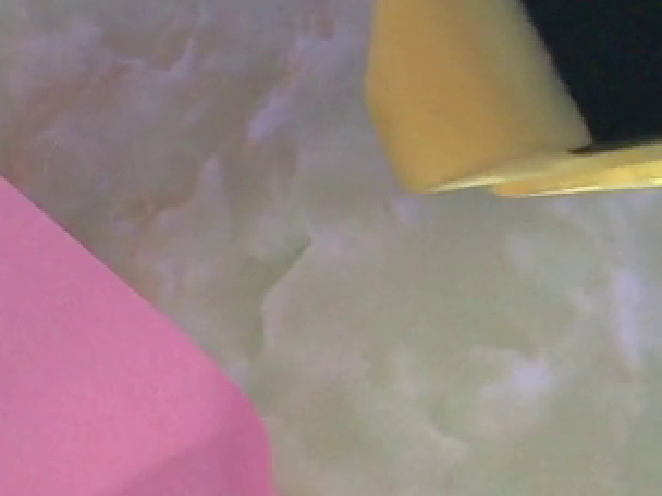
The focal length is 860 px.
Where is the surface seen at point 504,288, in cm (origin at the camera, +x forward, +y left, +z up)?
(18.7, -3.7, -0.9)

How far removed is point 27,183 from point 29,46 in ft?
0.12

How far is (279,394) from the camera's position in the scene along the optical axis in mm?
166

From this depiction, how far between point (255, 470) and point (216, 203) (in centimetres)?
5.8

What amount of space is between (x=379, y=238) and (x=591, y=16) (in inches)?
4.50

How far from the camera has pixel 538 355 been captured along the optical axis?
18.1 cm

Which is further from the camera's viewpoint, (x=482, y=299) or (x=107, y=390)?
(x=482, y=299)

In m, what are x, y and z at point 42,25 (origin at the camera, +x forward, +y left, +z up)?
(0.196, 0.067, 0.051)

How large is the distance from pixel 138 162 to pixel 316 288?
0.05 m

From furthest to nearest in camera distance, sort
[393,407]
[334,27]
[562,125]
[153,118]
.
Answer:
1. [334,27]
2. [153,118]
3. [393,407]
4. [562,125]

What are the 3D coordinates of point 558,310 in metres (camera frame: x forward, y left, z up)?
(0.187, -0.048, -0.014)

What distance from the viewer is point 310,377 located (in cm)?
16.9

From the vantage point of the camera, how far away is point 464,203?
195 mm

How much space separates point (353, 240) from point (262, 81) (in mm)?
45

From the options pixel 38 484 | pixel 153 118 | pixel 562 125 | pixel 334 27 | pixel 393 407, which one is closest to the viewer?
pixel 562 125

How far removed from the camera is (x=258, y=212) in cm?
18.4

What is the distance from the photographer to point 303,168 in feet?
0.63

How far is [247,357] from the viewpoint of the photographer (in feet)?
0.55

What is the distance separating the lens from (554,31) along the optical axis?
2.99 inches

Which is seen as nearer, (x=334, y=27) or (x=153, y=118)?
(x=153, y=118)

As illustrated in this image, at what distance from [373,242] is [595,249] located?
5.1 cm

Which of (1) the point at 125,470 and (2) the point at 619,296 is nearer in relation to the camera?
(1) the point at 125,470

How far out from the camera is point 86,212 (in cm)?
17.6
